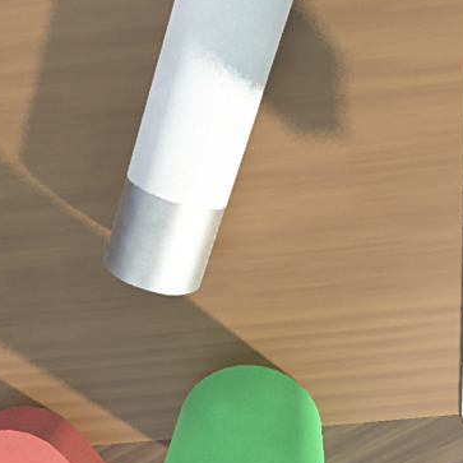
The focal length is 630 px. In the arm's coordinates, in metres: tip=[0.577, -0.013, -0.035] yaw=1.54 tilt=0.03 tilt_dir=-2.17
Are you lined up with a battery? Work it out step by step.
Battery: pixel (203, 100)
Spot straight below the gripper: (281, 309)
Offset right in the image ~ -0.014 m
Offset up in the image ~ 0.050 m
Image right, in the arm's axes = (cos(yaw), sin(yaw)) = (cos(1.54), sin(1.54)) = (0.031, 1.000)
Image up, in the arm's axes = (-sin(yaw), cos(yaw)) = (-1.000, 0.031)
Move = offset right * image right + offset up * image up = -0.014 * (0.031, 1.000) + 0.050 * (-1.000, 0.031) = (-0.050, -0.012) m
New position = tip + move = (0.577, -0.013) + (-0.050, -0.012) = (0.527, -0.025) m
Length of the move = sqrt((-0.050)**2 + (-0.012)**2) = 0.051 m
Lined up (within 0.02 m)? 0.051 >= 0.02, so no
